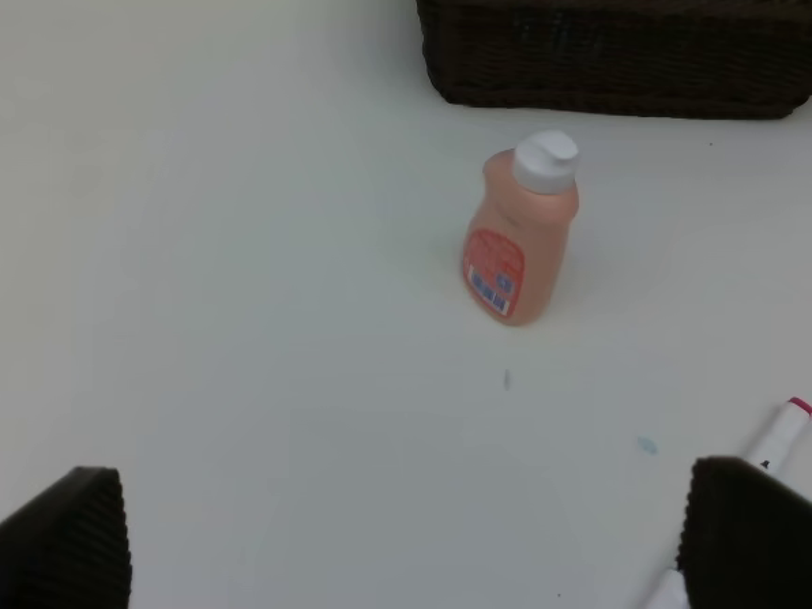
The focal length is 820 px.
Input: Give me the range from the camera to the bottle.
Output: It's 37.6 cm away.
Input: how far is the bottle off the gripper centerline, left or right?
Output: Estimate: 6.2 cm right.
